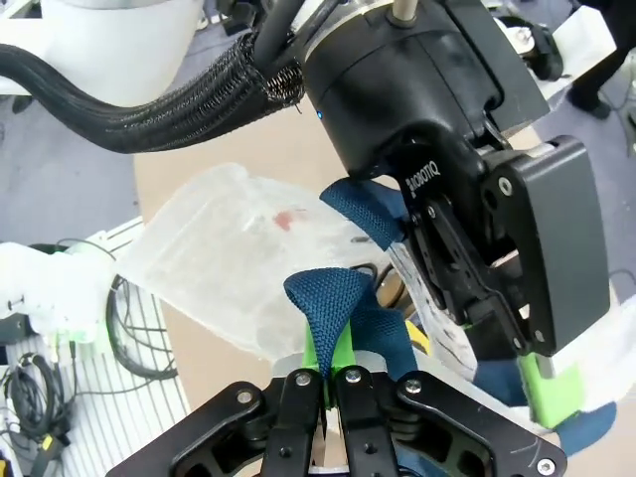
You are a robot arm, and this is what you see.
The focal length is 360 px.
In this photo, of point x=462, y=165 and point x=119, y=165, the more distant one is point x=119, y=165.
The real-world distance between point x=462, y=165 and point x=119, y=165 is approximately 2077 mm.
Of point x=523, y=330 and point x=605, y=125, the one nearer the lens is point x=523, y=330.
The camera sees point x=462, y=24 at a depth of 124 mm.
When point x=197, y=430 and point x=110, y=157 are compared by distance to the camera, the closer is point x=197, y=430.
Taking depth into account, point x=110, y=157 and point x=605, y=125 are 2771 mm apart.
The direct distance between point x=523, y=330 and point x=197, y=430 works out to 114 mm.
